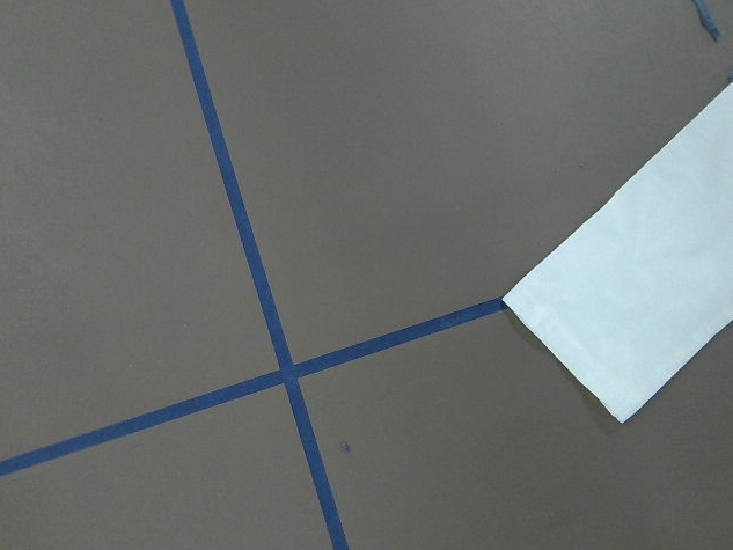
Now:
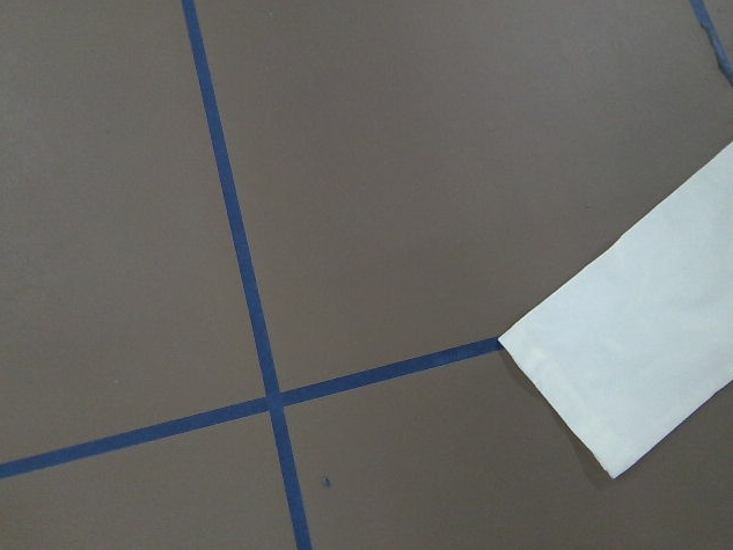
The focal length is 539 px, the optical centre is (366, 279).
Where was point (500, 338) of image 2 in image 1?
[504, 298]
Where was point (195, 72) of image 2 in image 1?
[184, 55]
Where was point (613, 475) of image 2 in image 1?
[621, 420]
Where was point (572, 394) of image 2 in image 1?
[577, 347]
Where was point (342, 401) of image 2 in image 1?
[354, 369]
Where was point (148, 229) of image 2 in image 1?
[150, 214]
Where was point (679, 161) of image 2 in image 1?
[666, 115]
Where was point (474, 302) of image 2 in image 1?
[476, 265]
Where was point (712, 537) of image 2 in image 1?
[718, 474]
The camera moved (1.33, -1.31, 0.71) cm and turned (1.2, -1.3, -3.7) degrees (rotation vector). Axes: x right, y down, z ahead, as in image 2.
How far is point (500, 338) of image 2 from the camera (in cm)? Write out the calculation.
Match in image 1: (504, 298)
Lens distortion: small
Corrected for the turn = (504, 298) rotated by (-1.2, 1.3, 3.7) degrees = (515, 319)
Shift in y = 319 - 338 = -19 px
Pixels from centre = 319 - 279 = 40 px
Depth = (focal length * move down - pixels from centre * move ahead) / shift = (539 * (-1.31) - 40 * 0.71) / (-19) = (-706.09 - 28.4) / (-19) = -734.49 / (-19) = 38.7 cm
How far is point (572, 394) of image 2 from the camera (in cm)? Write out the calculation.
Match in image 1: (577, 347)
Lens distortion: small
Corrected for the turn = (577, 347) rotated by (-1.2, 1.3, 3.7) degrees = (587, 373)
Shift in y = 373 - 394 = -21 px
Pixels from centre = 373 - 279 = 94 px
Depth = (focal length * move down - pixels from centre * move ahead) / shift = (539 * (-1.31) - 94 * 0.71) / (-21) = (-706.09 - 66.74) / (-21) = -772.83 / (-21) = 36.8 cm
